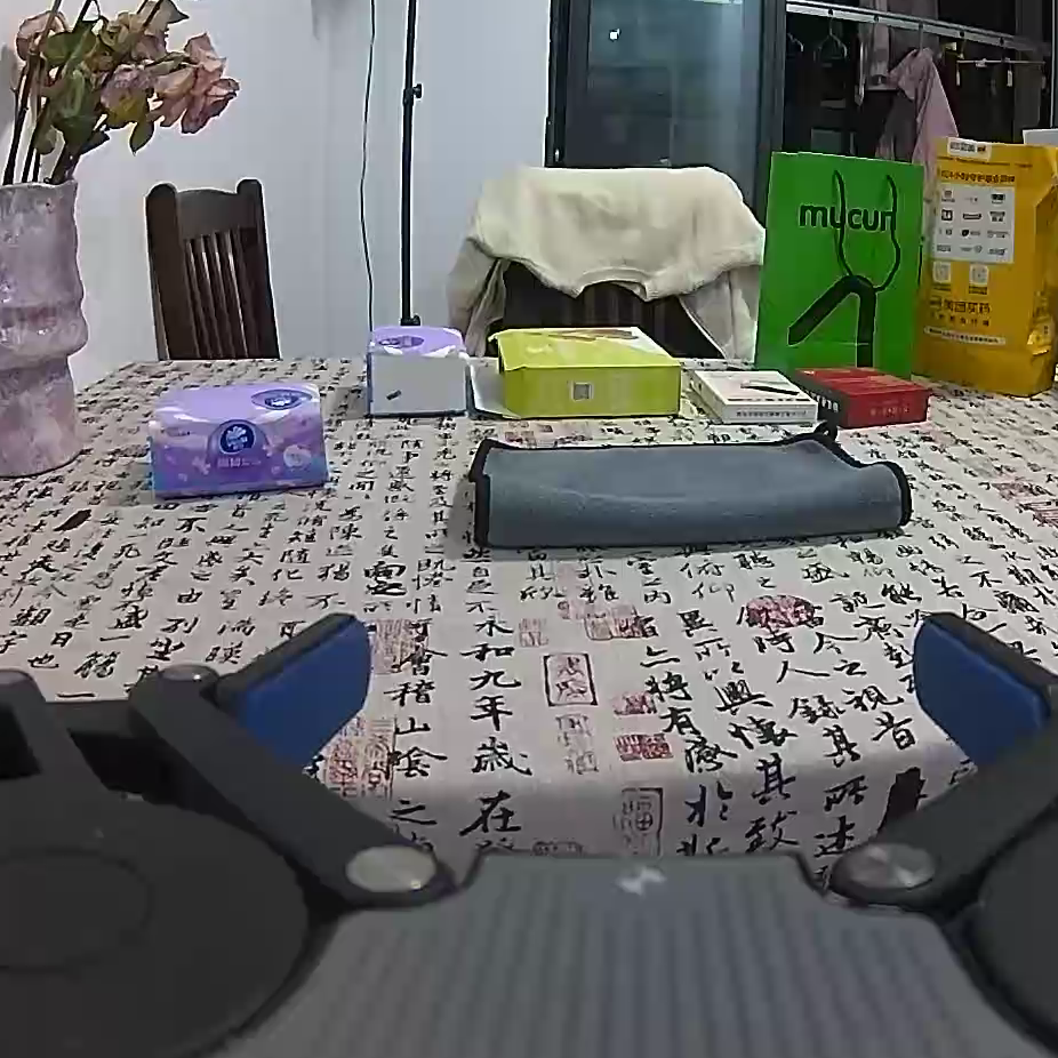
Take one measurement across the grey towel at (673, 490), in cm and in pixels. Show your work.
True size ≈ 28.6 cm
Edges: (475, 496), (908, 484)
Apparent size = √((908 - 475)² + (496 - 484)²) = 433 px
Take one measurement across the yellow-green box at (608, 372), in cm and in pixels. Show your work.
True size ≈ 17.1 cm
Edges: (501, 374), (681, 371)
Apparent size = √((681 - 501)² + (374 - 371)²) = 180 px
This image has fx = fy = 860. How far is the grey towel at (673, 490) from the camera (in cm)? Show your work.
Distance = focal length × true size / apparent size = 860 × 28.6 / 433 = 56.8 cm
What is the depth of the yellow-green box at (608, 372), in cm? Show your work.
Distance = focal length × true size / apparent size = 860 × 17.1 / 180 = 81.7 cm
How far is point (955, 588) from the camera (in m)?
0.483
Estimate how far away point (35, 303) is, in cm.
55.1
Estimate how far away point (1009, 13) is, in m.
3.357
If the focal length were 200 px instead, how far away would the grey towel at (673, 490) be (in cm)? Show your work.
Distance = focal length × true size / apparent size = 200 × 28.6 / 433 = 13.2 cm
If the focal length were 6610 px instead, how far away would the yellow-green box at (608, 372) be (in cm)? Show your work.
Distance = focal length × true size / apparent size = 6610 × 17.1 / 180 = 628.0 cm
